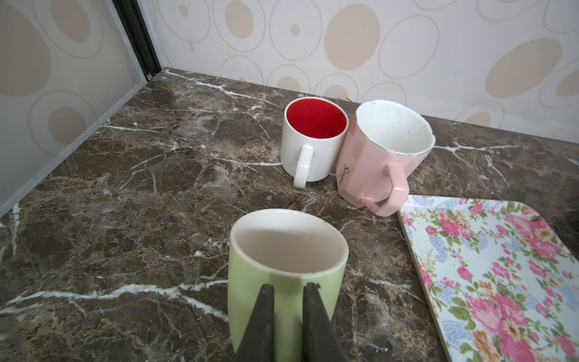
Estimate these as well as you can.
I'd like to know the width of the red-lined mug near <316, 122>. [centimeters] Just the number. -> 7.5
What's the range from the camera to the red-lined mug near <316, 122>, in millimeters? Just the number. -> 304
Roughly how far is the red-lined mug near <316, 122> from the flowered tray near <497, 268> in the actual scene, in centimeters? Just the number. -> 28.5
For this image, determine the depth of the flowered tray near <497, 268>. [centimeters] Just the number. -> 24.7
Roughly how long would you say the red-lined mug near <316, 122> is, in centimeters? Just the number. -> 11.1
